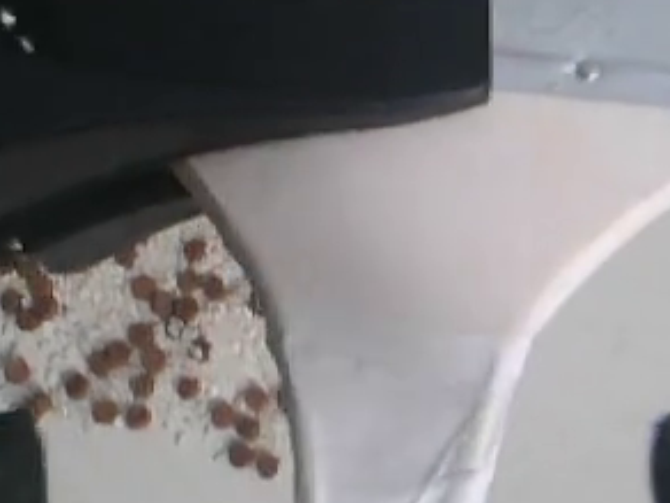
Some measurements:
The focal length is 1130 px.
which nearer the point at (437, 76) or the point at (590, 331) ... The point at (437, 76).
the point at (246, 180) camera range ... 4.7 in.
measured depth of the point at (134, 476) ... 14.8 in.
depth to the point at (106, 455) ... 14.8 in.
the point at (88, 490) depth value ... 14.8 in.
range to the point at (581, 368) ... 14.0 in.
